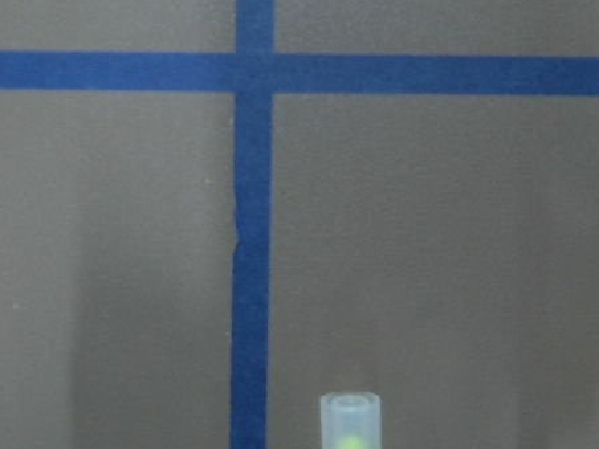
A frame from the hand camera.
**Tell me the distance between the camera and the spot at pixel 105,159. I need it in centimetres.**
16.6 cm

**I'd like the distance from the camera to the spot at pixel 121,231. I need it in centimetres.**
16.7 cm

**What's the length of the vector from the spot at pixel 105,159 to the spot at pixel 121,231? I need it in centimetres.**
2.0 cm

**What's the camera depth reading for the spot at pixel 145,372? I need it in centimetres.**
16.7 cm

